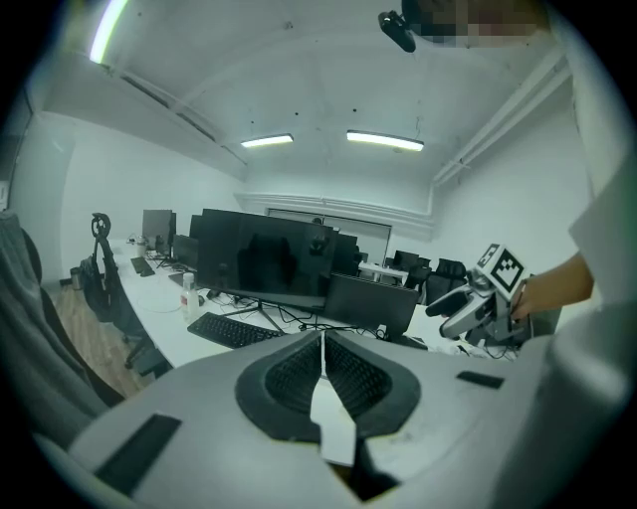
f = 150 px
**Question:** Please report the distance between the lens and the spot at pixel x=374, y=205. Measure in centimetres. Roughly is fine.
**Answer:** 289

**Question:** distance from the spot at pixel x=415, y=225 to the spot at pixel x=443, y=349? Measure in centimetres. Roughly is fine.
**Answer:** 328

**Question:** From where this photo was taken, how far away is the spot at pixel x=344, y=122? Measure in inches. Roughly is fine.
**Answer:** 88

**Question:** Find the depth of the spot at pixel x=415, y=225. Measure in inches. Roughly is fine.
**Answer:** 123

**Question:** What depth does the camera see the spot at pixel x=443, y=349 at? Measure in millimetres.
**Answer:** 536

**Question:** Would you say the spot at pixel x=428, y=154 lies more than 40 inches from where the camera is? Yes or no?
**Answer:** Yes

